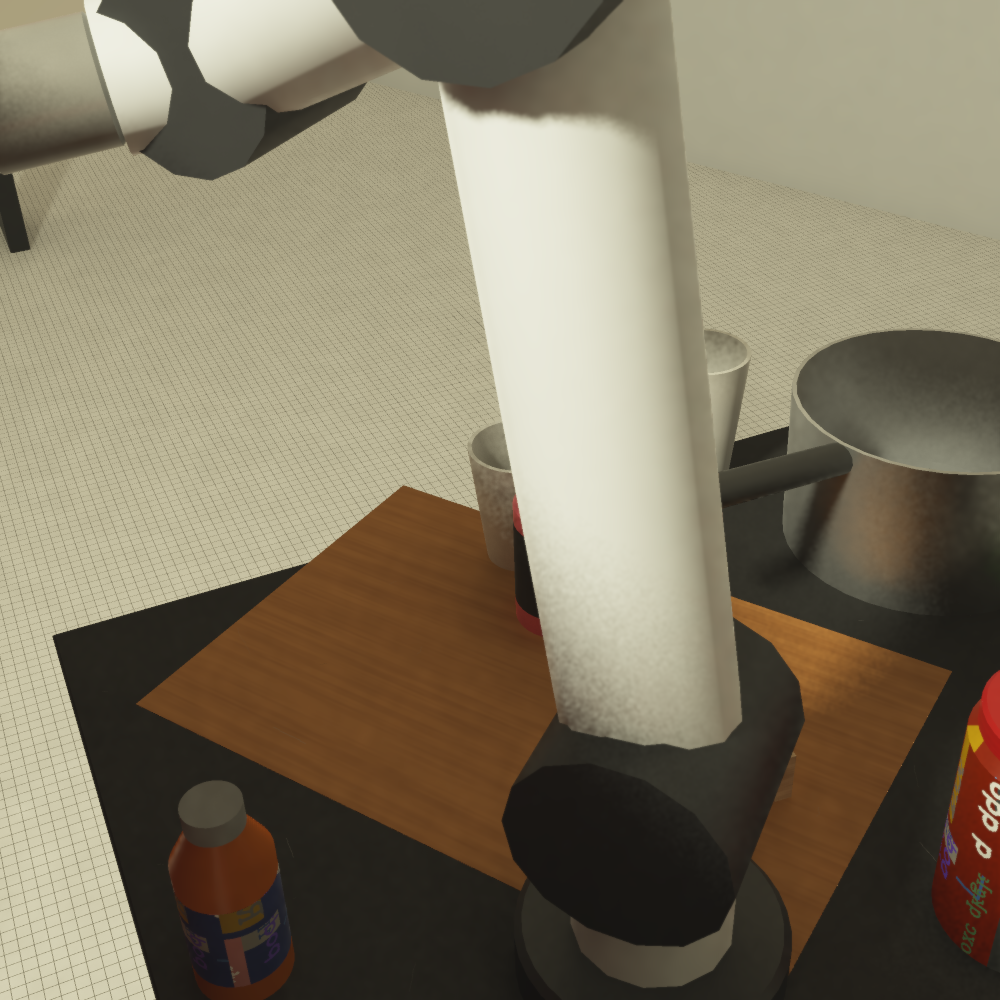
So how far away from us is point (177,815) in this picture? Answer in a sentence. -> Point (177,815) is at a depth of 78.5 cm.
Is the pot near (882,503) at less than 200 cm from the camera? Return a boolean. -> true
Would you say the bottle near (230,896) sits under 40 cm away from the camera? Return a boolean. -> false
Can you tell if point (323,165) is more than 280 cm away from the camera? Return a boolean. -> true
